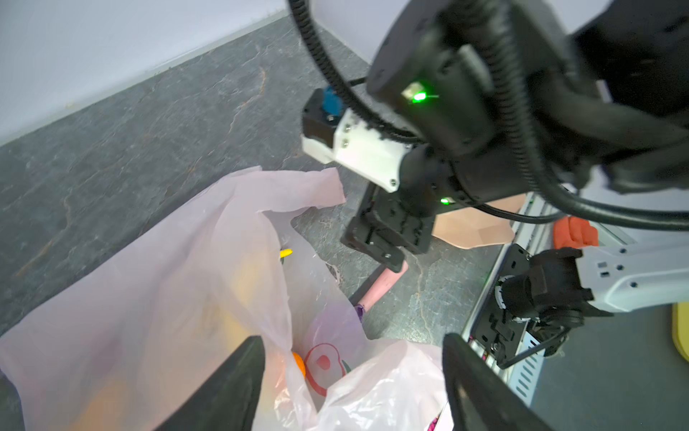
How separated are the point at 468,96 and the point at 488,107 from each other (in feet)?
0.043

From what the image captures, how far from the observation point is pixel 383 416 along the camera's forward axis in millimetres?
170

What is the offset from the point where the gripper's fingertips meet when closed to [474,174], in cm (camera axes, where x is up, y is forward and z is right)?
(7.0, 4.2, 7.2)

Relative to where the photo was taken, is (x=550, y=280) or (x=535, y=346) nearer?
(x=550, y=280)

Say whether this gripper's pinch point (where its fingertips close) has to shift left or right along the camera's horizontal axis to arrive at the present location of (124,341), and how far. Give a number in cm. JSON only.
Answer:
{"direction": "left", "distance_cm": 27.5}

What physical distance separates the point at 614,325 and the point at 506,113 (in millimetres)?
587

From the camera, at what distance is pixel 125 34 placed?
1.375 ft

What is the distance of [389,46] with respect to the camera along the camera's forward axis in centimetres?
10.5

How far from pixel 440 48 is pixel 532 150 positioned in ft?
0.197

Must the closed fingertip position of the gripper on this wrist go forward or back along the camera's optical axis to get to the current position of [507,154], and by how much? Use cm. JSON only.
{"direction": "forward", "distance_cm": 2.4}

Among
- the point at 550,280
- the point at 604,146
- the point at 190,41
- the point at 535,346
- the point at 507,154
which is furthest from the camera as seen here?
the point at 190,41

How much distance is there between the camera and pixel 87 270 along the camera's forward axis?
1.044 feet

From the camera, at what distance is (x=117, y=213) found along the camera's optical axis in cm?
35.2

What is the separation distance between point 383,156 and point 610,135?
12.2 centimetres

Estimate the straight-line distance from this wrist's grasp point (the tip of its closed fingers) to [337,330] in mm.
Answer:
247

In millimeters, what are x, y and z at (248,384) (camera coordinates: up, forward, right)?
(-54, 80, -32)

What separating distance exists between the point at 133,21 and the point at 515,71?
60.0 centimetres

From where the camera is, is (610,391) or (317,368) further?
(610,391)

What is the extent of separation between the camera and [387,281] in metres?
0.367

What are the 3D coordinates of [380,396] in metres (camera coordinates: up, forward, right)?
(-0.123, 0.172, 0.024)

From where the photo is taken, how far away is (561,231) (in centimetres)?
47.9

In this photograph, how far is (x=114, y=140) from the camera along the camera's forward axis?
393 mm

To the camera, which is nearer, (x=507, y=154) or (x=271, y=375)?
(x=507, y=154)

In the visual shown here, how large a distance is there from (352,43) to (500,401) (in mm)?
707

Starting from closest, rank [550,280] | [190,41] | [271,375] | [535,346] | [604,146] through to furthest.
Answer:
1. [604,146]
2. [271,375]
3. [550,280]
4. [535,346]
5. [190,41]

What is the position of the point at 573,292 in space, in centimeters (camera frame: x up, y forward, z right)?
(-8.6, 27.4, 25.8)

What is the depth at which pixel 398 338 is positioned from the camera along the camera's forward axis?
1.186ft
